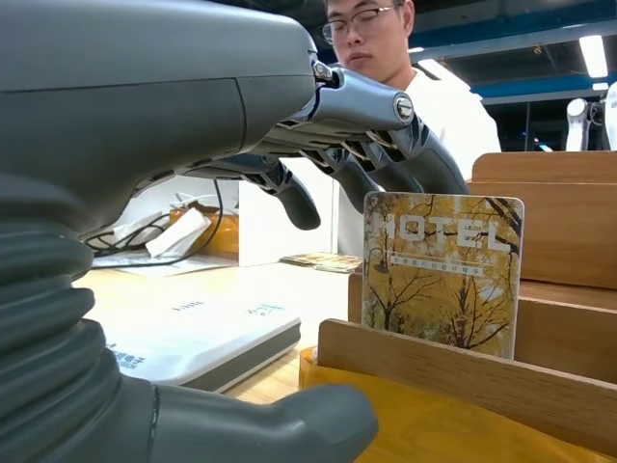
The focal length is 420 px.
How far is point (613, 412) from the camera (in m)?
0.093
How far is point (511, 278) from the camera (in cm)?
11.5
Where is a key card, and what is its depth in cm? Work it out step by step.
Pixel: (442, 273)
Opposite edges: (362, 267), (519, 278)
Size in pixels = sqrt((519 - 362)^2 + (278 - 267)^2) = 157 px
Real size ≈ 4.9 cm
Distance = focal length * real size / size in pixels = 420 * 4.9 / 157 = 13.1 cm
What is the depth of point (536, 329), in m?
0.123
